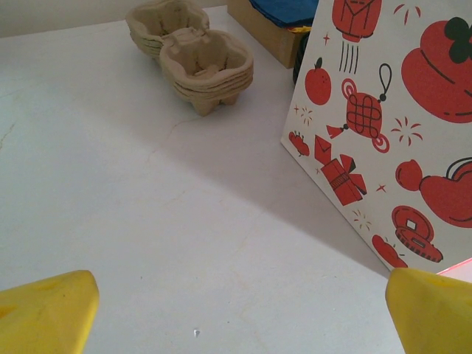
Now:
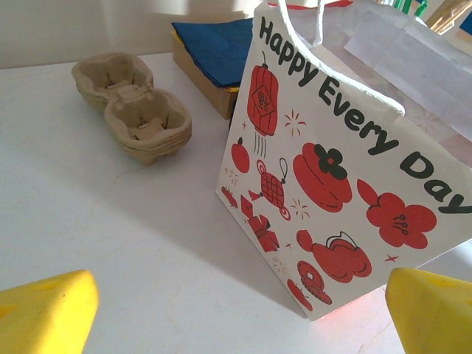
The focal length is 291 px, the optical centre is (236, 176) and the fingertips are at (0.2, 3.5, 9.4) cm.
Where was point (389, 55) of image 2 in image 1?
out of view
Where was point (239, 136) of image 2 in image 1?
[317, 57]
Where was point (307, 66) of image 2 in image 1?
out of view
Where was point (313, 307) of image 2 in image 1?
[409, 268]
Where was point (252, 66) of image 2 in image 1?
out of view
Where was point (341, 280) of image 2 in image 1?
[464, 224]
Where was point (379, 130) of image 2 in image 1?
out of view
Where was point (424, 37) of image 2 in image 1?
out of view
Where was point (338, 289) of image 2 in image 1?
[456, 238]
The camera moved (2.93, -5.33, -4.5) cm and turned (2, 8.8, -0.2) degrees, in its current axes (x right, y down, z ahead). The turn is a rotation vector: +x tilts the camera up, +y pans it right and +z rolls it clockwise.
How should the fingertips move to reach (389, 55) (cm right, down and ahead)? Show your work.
In image 1: out of view, so can't triangulate
Depth by eye: about 26.7 cm
Right of the camera: about 14.3 cm
Down from the camera: about -11.2 cm
From the fingertips = (right, down, depth) - fingertips = (14.3, -11.2, 26.7) - (0.2, 3.5, 9.4) = (14.1, -14.7, 17.3) cm
If I closed now, would that point be between the fingertips? no
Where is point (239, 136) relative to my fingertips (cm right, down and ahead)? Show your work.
In image 1: (317, 57)
Lens distortion: small
With the camera's turn undone = (317, 57) rotated by (-2, -8.8, 0.2) degrees = (270, 72)
Parallax in y = 72 - 136 = -64 px
Pixels from centre = 72 - 176 = -104 px
Depth = (focal length * move down - pixels from centre * move ahead) / parallax = (291 * (-5.33) - (-104) * (-4.5)) / (-64) = (-1551.03 - 468) / (-64) = -2019.03 / (-64) = 31.5 cm
Right of the camera = (x - centre x) * depth / focal length = (239 - 236) * 31.5 / 291 = 0.3 cm
Down from the camera = (y - centre y) * depth / focal length = (136 - 176) * 31.5 / 291 = -4.3 cm
From the fingertips = (right, down, depth) - fingertips = (0.3, -4.3, 31.5) - (0.2, 3.5, 9.4) = (0.1, -7.8, 22.1) cm
If I closed now, would that point be between the fingertips? no
